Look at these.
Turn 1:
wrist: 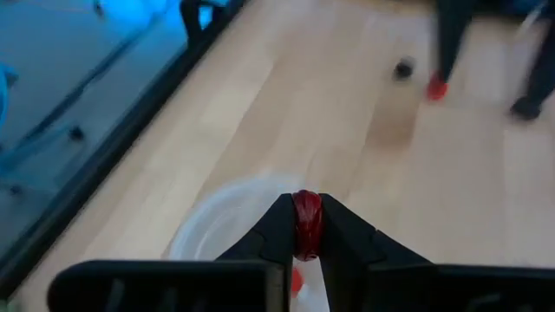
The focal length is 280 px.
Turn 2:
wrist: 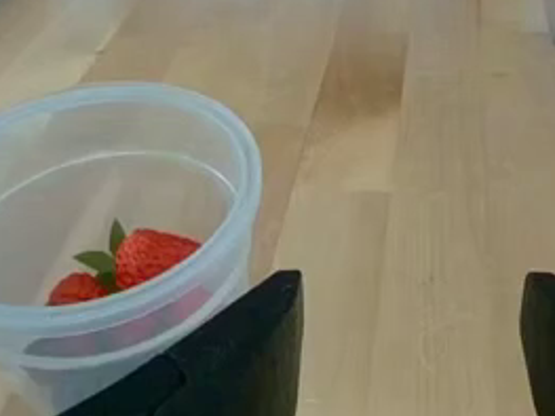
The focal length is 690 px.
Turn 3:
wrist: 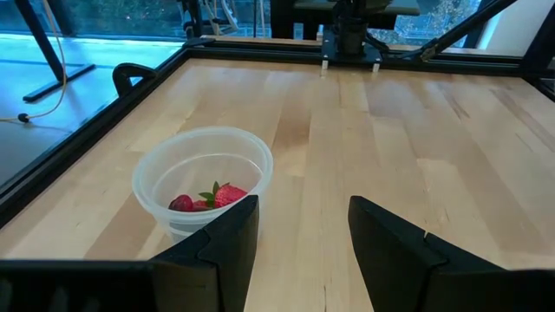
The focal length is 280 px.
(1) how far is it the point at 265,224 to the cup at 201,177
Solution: 0.079 metres
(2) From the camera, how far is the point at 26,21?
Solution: 2.067 metres
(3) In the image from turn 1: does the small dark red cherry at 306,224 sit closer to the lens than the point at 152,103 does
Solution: yep
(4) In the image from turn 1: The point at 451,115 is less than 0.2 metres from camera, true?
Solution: nope
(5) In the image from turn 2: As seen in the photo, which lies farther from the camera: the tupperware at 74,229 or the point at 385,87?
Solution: the point at 385,87
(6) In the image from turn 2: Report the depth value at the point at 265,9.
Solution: 0.477 metres
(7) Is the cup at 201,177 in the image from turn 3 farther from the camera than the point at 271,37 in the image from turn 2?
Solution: nope
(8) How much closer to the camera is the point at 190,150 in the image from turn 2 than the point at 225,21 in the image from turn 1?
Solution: 0.145 metres
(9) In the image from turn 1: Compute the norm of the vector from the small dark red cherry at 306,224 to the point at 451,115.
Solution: 0.308 metres
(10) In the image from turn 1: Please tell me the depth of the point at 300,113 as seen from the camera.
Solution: 0.333 metres
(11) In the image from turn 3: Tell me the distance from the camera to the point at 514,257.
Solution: 0.256 metres
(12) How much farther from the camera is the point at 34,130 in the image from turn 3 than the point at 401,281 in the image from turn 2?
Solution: 1.500 metres
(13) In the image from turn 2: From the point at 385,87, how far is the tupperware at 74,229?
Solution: 0.208 metres
